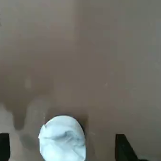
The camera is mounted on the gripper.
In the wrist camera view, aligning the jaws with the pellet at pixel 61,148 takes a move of 0.1 cm left and 0.6 cm down.
